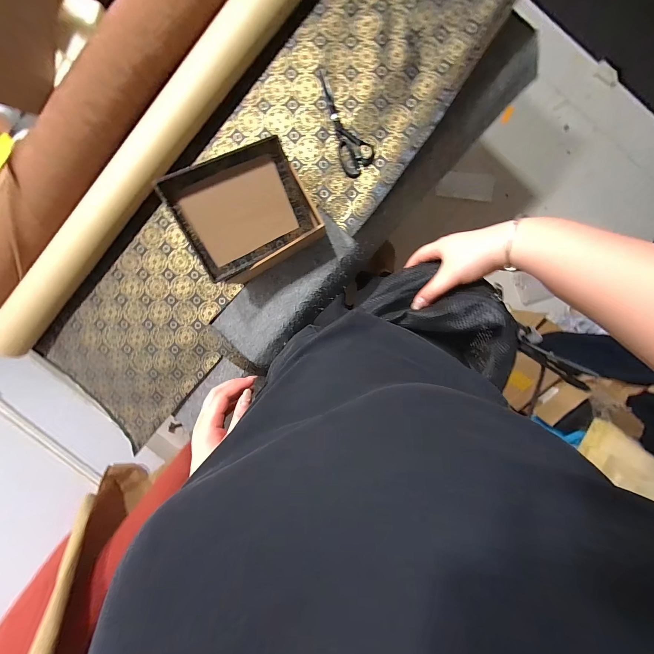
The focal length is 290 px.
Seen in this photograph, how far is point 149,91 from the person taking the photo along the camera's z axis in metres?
0.641

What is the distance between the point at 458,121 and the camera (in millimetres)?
658

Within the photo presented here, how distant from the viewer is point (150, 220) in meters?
0.728

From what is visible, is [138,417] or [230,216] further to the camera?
[138,417]

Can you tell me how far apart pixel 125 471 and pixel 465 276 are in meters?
1.573

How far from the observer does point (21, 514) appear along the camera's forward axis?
1.270m

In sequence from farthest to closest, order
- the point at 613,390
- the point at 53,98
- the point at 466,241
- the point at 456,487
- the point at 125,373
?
the point at 613,390 > the point at 125,373 > the point at 53,98 > the point at 466,241 > the point at 456,487

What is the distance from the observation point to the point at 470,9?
24.60 inches

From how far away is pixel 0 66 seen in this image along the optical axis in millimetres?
561

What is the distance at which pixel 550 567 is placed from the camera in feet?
0.361

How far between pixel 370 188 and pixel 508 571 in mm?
715

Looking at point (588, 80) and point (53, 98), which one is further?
point (588, 80)

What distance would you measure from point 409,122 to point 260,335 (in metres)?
0.625

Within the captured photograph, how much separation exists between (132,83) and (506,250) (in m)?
0.807

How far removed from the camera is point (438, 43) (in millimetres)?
643

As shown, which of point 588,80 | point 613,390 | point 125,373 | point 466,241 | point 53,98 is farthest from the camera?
point 588,80

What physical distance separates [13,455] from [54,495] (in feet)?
0.936

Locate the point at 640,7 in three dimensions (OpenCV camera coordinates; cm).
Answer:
(118.4, -120.8, 108.2)

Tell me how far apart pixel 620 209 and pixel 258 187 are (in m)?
1.701

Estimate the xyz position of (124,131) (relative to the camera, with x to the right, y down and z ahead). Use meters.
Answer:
(-0.462, -0.448, 0.654)

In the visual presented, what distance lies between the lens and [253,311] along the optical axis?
75.6cm

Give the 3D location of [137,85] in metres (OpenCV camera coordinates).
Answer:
(-0.409, -0.522, 0.619)

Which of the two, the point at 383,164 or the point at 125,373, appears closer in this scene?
the point at 383,164
